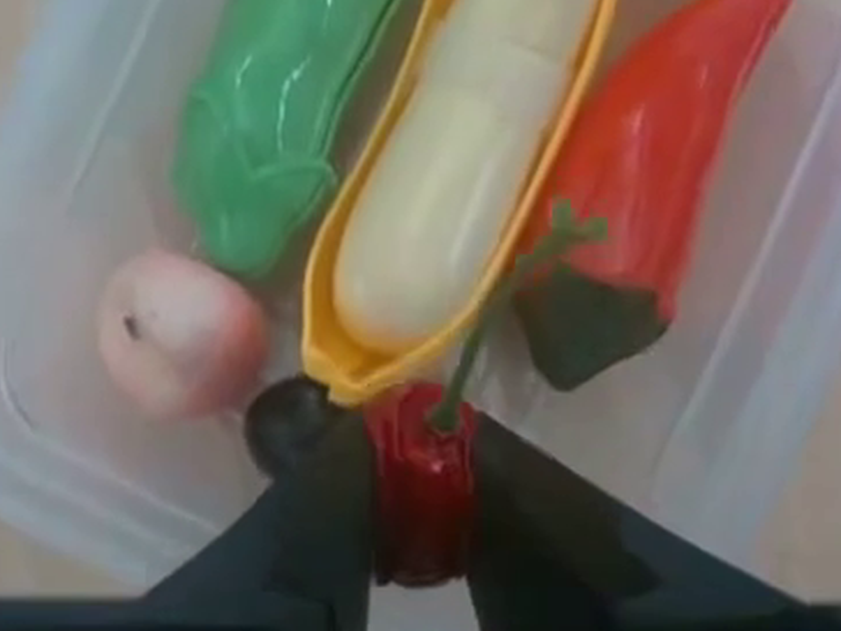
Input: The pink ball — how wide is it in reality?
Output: 3.2 centimeters
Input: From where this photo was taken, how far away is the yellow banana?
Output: 13.4 centimeters
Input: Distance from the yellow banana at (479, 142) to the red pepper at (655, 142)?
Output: 3.4 centimeters
